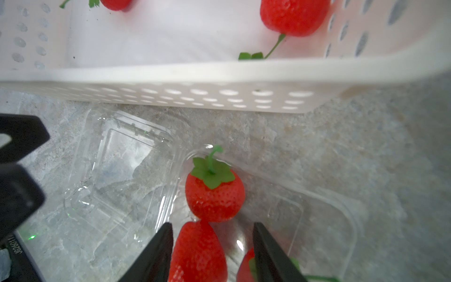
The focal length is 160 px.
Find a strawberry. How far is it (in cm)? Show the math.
Position in the image: (215, 193)
Opposite edges: (187, 203), (236, 174)
Apparent span = sqrt((236 - 187)^2 + (203 - 174)^2) = 57 px
Physical span ≈ 3.9 cm
Distance from the camera = focal length * physical span / apparent span = 160 * 3.9 / 57 = 10.9 cm
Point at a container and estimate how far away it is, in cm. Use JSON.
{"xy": [124, 195], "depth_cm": 15.9}
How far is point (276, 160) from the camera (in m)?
0.117
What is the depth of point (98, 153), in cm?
17.2
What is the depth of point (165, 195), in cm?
14.5
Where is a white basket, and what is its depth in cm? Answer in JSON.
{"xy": [138, 56], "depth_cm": 16.0}
